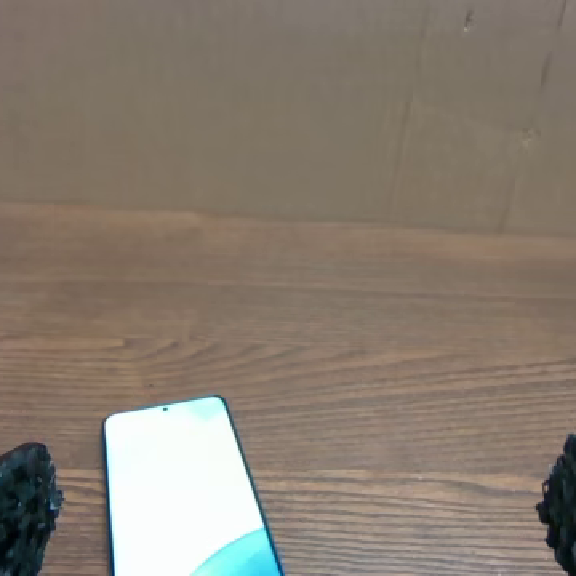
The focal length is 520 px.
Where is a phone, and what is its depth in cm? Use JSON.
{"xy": [184, 504], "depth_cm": 26.6}
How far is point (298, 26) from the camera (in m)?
0.526
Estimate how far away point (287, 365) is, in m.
0.386
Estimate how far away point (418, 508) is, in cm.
29.0
